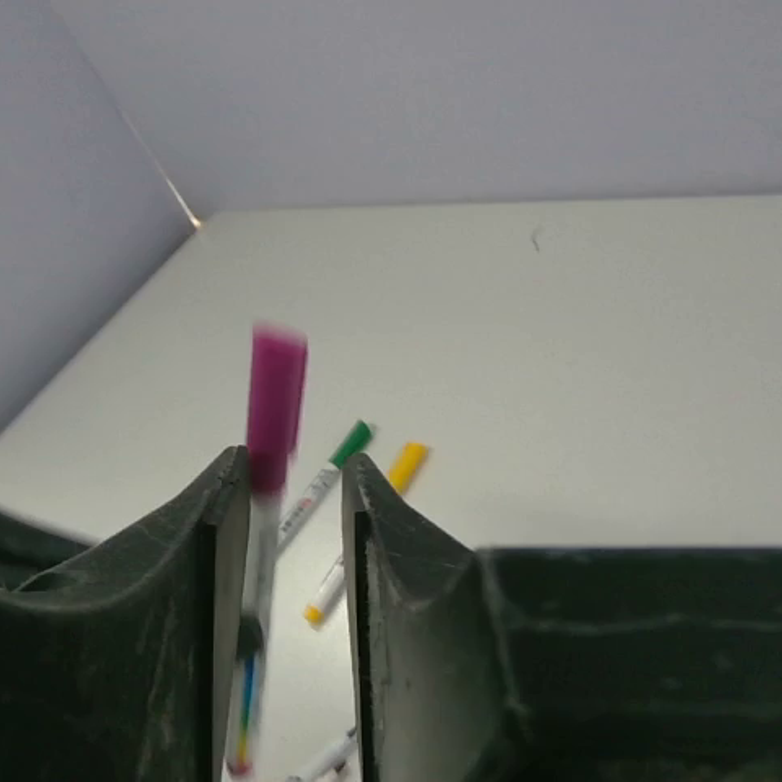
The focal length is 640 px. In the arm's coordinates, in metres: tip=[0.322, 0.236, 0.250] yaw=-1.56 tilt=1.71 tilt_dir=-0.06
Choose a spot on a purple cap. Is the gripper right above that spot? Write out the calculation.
Purple cap: at (281, 354)
Going straight down, the gripper lands at: (310, 458)
Gap right in the picture: about 0.004 m
Gap up in the picture: about 0.009 m
Picture right, in the arm's axes = (cos(yaw), sin(yaw)) = (cos(-1.56), sin(-1.56)) = (0.011, -1.000)
Picture up, in the arm's axes = (-sin(yaw), cos(yaw)) = (1.000, 0.011)
Move = gap right * picture right + gap up * picture up = 0.004 * (0.011, -1.000) + 0.009 * (1.000, 0.011) = (0.009, -0.004) m
Goal = tip + move = (0.322, 0.236) + (0.009, -0.004) = (0.331, 0.232) m
Distance to move = sqrt(0.009^2 + (-0.004)^2) = 0.010 m
Lined up (within 0.02 m)? 0.010 < 0.02, so yes
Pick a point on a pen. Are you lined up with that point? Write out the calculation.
Pen: at (403, 471)
Going straight down, the gripper lands at: (310, 458)
Gap right in the picture: about -0.038 m, after correcting for the viewing angle (in raw pixels, the point is right of the landing spot)
Gap up in the picture: about 0.188 m, after correcting for the viewing angle (in raw pixels, the point is below the landing spot)
Picture right, in the arm's axes = (cos(yaw), sin(yaw)) = (cos(-1.56), sin(-1.56)) = (0.011, -1.000)
Picture up, in the arm's axes = (-sin(yaw), cos(yaw)) = (1.000, 0.011)
Move = gap right * picture right + gap up * picture up = -0.038 * (0.011, -1.000) + 0.188 * (1.000, 0.011) = (0.188, 0.040) m
Goal = tip + move = (0.322, 0.236) + (0.188, 0.040) = (0.510, 0.276) m
Distance to move = sqrt(0.188^2 + 0.040^2) = 0.192 m
Lined up (within 0.02 m)? 0.192 >= 0.02, so no
